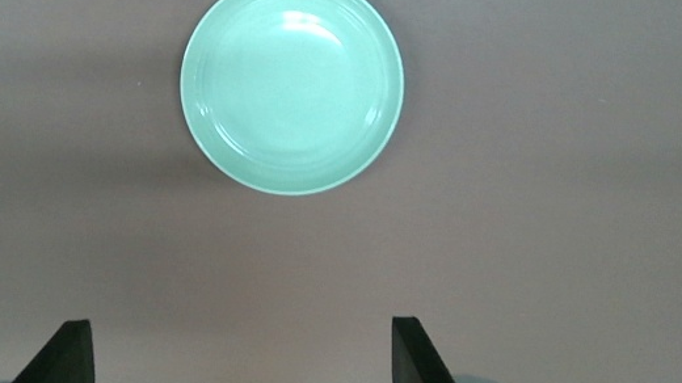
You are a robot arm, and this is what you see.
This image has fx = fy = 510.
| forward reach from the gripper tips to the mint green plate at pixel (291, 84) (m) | 0.319 |
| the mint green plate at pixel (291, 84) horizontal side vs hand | right |
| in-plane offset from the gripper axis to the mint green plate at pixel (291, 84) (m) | right 0.029, then up 0.077 |
